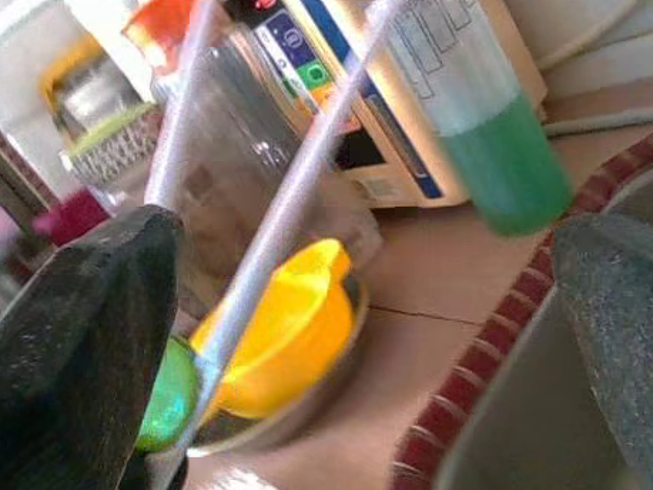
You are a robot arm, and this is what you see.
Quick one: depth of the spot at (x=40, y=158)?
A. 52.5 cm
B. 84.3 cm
B. 84.3 cm
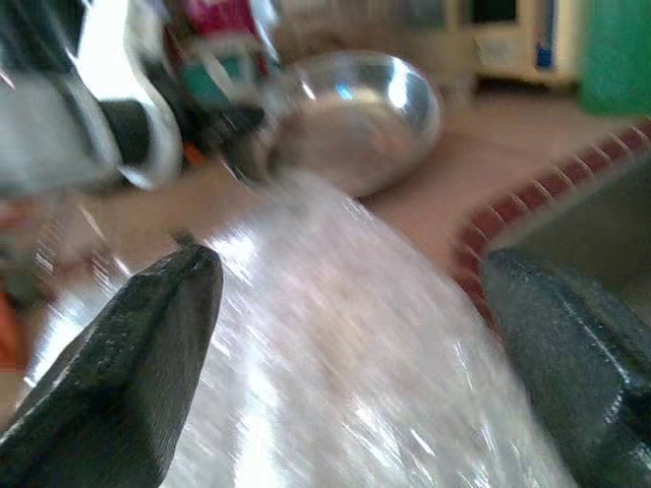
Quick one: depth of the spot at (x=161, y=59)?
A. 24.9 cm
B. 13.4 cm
A. 24.9 cm
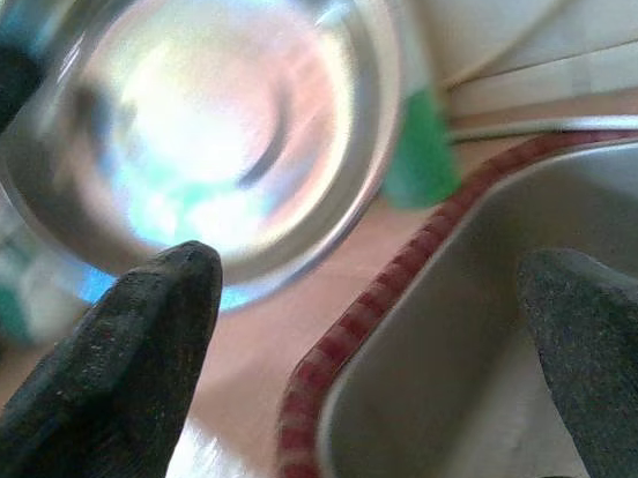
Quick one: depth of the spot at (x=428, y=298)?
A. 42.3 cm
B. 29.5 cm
B. 29.5 cm
